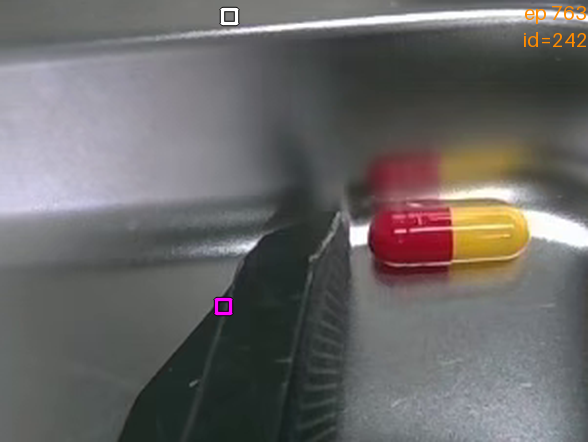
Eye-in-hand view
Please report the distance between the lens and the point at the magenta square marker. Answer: 7.7 cm
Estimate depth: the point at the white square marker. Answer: 9.5 cm
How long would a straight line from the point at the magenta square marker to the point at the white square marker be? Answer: 3.8 cm
